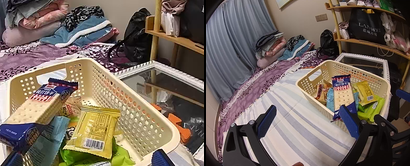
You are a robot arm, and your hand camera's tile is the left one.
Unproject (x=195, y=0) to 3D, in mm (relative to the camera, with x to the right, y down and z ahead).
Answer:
(362, -328, 492)

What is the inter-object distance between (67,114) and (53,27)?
4.309ft

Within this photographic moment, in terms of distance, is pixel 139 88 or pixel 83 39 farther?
pixel 83 39

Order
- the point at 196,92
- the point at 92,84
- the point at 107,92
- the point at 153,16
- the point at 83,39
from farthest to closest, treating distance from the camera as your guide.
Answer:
the point at 83,39
the point at 153,16
the point at 196,92
the point at 92,84
the point at 107,92

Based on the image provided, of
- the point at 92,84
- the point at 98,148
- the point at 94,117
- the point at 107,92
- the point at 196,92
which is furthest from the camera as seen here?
the point at 196,92

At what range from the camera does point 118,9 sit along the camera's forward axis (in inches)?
46.16

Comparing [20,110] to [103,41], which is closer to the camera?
[20,110]

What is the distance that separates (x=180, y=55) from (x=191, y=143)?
71.8 cm

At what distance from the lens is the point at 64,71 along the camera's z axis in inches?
14.47

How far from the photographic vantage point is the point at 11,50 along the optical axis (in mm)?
1205

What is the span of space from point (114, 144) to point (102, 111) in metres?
0.048

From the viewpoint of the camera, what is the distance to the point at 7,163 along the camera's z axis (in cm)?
8.0

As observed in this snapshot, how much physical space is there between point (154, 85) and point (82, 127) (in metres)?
0.375

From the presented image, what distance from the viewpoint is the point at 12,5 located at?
1102 millimetres

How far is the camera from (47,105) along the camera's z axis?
179 millimetres

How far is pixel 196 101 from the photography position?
41.5cm

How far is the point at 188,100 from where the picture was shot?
0.421 m

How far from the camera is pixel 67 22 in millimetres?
1244

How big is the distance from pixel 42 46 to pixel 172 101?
1.122 m

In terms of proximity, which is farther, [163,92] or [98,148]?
[163,92]

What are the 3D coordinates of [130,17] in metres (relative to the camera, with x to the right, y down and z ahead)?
(0.213, -0.490, 1.118)

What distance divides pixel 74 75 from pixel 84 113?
0.596ft

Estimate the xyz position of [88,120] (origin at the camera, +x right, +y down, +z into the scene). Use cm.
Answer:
(-1.7, 4.6, 19.6)
